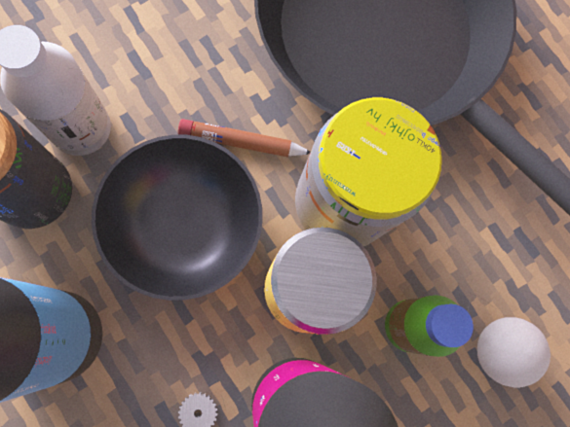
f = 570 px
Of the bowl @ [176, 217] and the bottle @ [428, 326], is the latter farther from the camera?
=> no
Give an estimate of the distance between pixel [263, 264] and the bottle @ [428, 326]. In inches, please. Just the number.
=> 6.2
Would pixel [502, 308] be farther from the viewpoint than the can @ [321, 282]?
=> yes
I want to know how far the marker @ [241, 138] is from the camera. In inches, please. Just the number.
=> 19.8
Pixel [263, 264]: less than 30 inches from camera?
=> yes
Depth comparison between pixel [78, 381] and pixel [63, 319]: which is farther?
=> pixel [78, 381]
